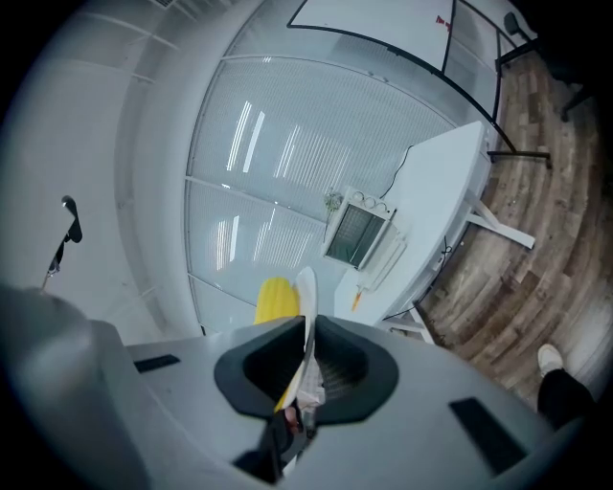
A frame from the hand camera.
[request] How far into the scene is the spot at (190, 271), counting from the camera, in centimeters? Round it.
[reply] 151 centimeters.
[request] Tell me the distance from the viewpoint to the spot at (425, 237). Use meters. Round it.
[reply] 0.40 meters.
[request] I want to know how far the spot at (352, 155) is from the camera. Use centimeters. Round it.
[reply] 83 centimeters.
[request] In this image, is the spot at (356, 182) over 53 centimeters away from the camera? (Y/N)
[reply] Y.
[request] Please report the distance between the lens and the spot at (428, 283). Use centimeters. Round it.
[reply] 105 centimeters.
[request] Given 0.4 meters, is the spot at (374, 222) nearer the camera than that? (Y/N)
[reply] N.
